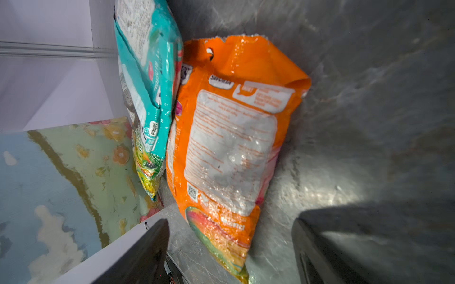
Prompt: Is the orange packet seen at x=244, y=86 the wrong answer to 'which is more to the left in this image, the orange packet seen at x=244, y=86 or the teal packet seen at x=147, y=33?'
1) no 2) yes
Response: 2

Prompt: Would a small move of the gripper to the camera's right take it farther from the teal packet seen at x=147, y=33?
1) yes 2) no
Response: 1

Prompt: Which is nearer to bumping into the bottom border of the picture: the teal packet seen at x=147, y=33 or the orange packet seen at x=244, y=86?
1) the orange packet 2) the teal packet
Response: 1

